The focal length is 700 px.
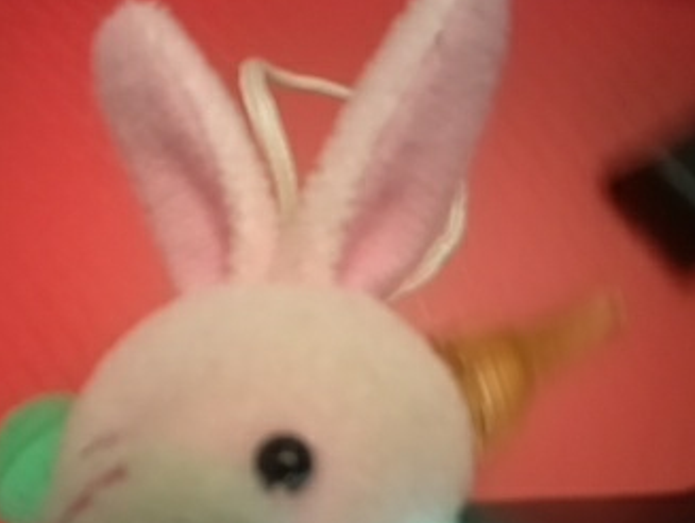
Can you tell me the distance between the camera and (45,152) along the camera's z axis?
214mm

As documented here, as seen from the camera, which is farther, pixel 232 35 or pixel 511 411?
pixel 232 35

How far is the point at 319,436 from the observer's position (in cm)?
6.9

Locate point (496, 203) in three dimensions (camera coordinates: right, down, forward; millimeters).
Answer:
(45, -18, 221)

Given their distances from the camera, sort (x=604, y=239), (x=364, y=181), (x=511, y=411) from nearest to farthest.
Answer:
(x=364, y=181) < (x=511, y=411) < (x=604, y=239)

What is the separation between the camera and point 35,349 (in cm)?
20.1

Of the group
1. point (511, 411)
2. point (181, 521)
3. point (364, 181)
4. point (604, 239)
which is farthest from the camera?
point (604, 239)

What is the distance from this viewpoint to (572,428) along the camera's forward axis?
0.208m

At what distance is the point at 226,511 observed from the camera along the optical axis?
6.5 cm

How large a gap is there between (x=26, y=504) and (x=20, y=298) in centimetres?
7.0

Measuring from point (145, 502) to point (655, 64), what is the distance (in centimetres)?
22.2

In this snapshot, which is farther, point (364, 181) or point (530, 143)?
point (530, 143)

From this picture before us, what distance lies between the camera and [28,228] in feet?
0.685

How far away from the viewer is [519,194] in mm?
222

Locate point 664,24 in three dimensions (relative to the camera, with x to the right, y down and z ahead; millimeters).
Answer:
(100, -75, 238)

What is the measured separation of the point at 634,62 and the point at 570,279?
0.073 m

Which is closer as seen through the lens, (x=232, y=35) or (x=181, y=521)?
(x=181, y=521)

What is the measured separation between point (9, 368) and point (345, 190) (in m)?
0.155

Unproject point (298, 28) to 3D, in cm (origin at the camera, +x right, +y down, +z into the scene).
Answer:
(-1.5, -7.3, 22.9)

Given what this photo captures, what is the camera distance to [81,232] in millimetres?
210

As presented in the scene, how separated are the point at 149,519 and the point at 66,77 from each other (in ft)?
0.621

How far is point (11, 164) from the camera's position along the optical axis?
0.213 meters
